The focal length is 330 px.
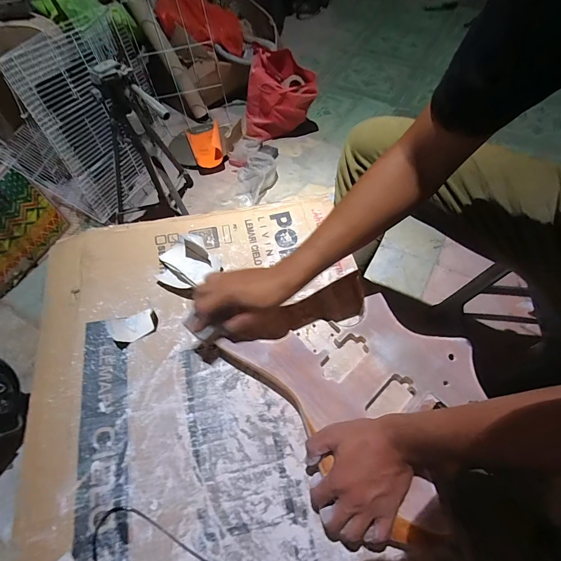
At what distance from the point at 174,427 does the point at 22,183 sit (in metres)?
0.928

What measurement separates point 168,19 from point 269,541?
1.595 metres

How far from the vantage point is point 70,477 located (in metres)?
0.417

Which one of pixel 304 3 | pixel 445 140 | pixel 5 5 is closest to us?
pixel 445 140

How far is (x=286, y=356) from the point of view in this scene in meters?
0.473

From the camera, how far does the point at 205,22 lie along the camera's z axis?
1312 millimetres

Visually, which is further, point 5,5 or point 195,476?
point 5,5

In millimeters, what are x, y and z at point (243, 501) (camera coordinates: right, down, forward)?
(-48, 285, 423)

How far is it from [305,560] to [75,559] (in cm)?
26.7

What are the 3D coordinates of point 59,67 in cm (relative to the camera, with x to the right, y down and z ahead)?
(-57.4, -55.2, 85.1)

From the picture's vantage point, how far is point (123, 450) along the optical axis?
17.31 inches

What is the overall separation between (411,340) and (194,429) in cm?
33.7

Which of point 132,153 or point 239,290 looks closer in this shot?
point 239,290

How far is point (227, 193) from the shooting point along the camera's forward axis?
1.258 metres

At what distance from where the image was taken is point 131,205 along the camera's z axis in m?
1.230

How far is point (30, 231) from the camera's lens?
1.039 metres

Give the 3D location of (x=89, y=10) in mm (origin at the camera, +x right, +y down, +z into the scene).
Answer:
(-628, -887, 1081)

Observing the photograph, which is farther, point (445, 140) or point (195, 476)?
point (195, 476)

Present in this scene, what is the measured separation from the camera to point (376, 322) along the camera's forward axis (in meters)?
0.497

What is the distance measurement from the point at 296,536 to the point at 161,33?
5.137 feet

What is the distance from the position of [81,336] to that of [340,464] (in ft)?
1.368

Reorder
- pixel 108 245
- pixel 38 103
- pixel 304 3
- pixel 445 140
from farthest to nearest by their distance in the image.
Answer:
pixel 304 3 → pixel 38 103 → pixel 108 245 → pixel 445 140

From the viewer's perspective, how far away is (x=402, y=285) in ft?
3.479
